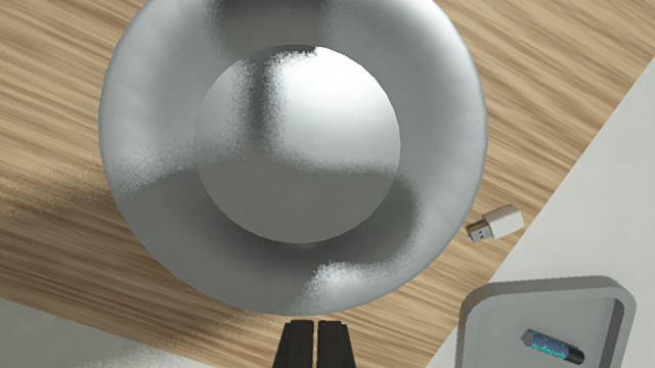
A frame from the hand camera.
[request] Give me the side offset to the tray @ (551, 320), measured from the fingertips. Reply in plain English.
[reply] 0.160 m to the right.
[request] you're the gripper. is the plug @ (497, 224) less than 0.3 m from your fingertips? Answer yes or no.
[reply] yes
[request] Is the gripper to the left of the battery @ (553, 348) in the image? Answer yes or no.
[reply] yes
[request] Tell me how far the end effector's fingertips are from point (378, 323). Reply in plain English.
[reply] About 0.174 m.
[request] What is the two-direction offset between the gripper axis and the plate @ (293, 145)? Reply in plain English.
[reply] The move is 0.015 m to the left and 0.024 m up.
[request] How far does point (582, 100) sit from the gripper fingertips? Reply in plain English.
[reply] It's 0.205 m.
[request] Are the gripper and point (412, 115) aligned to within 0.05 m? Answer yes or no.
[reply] no
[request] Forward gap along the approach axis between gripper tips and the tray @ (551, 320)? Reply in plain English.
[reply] It's 0.133 m.
